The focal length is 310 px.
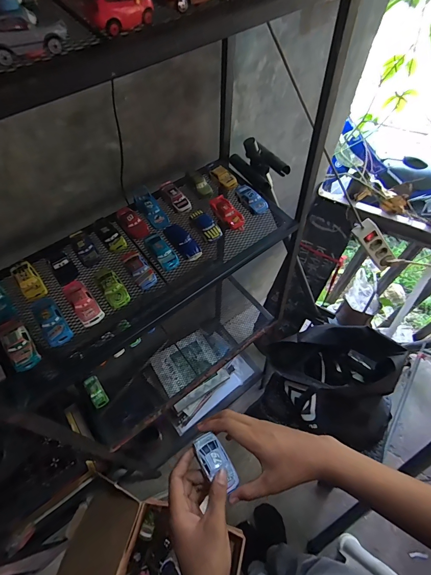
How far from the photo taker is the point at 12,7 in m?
0.196

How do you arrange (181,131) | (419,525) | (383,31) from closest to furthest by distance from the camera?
(419,525), (181,131), (383,31)

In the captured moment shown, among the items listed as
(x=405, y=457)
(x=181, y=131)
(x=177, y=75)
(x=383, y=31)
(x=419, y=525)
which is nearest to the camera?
(x=419, y=525)

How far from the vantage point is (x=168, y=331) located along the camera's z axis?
1261 mm

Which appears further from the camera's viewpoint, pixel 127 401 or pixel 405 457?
pixel 405 457

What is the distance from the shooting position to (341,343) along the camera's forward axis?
1017 millimetres

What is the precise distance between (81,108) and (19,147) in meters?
0.111

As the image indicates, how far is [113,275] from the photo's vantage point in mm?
508

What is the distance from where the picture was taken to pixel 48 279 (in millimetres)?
515

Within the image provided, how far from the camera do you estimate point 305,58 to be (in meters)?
0.668

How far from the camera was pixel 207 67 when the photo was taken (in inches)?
21.44

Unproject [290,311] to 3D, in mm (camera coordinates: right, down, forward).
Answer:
(354, 115, 1445)

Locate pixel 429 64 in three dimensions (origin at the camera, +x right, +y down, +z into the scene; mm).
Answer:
(668, -695, 952)

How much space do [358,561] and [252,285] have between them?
1.069 m

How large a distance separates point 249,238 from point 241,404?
3.443ft

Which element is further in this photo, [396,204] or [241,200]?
[396,204]

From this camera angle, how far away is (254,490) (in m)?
0.364

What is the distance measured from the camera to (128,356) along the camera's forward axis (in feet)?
3.938

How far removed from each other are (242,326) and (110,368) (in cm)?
67.2

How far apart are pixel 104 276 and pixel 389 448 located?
4.776 ft

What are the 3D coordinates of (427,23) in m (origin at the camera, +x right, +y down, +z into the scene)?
(0.611, -0.761, 0.879)

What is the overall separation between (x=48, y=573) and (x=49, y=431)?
3.394ft

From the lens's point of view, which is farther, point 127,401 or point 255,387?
point 255,387
